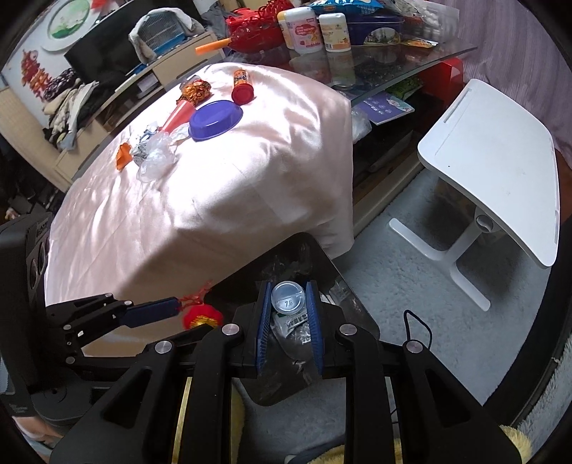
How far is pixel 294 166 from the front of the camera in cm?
21.0

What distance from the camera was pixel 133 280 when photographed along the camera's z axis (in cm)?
17.9

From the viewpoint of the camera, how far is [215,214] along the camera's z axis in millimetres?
197

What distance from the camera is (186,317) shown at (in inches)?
6.31

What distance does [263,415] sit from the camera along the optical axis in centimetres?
38.9

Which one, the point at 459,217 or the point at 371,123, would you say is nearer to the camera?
the point at 371,123

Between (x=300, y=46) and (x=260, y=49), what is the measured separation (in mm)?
147

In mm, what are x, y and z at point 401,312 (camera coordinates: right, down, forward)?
(263, 177, 428)

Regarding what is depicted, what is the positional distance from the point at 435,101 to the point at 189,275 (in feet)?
2.250

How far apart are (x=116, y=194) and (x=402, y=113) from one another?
55.7 centimetres

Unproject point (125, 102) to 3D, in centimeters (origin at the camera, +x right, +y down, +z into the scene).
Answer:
(-117.0, -97.0, 106.0)

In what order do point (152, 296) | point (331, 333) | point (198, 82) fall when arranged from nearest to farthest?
point (331, 333) → point (152, 296) → point (198, 82)

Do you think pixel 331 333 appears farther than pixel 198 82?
No

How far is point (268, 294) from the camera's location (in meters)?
0.105

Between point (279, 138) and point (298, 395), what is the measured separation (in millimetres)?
502

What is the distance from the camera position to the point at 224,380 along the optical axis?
5.3cm

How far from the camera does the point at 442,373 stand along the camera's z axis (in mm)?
47

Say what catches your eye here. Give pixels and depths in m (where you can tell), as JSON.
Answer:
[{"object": "bin", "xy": [321, 257], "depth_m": 0.297}, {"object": "small clear plastic bottle", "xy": [287, 296]}]
